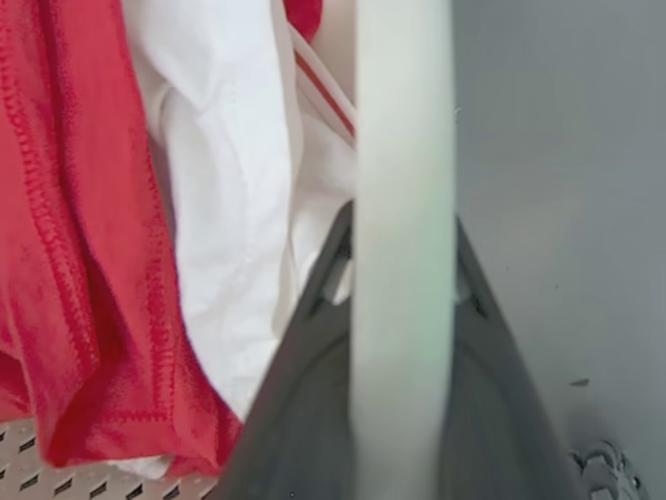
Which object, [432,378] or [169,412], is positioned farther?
[169,412]

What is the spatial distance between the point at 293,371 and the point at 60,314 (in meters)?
0.131

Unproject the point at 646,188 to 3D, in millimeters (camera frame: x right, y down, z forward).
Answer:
(111, -22, 230)

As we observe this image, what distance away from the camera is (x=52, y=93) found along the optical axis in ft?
0.585

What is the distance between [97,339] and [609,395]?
0.177 meters

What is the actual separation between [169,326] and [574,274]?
0.143 metres

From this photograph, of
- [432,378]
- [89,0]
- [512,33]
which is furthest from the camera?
[512,33]

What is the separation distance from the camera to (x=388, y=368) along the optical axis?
0.243ft

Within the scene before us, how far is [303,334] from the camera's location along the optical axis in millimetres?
79

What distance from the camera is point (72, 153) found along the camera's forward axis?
0.183 m

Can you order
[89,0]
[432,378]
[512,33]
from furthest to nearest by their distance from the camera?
[512,33], [89,0], [432,378]

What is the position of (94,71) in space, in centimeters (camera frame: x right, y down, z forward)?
(-6.2, -4.7, 17.6)

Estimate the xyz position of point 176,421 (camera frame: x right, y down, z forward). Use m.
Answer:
(-0.044, 0.048, 0.200)

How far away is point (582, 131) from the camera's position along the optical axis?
23.5 cm

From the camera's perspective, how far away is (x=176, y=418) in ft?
0.654

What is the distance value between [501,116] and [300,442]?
19.9 cm

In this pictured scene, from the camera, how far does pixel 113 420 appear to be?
0.207 m

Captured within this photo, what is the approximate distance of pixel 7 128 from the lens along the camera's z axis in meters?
0.174

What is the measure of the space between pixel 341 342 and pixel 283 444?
1.4cm

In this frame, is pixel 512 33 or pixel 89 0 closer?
pixel 89 0

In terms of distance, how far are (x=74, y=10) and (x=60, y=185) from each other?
0.047 m

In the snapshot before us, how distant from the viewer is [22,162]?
0.575 ft
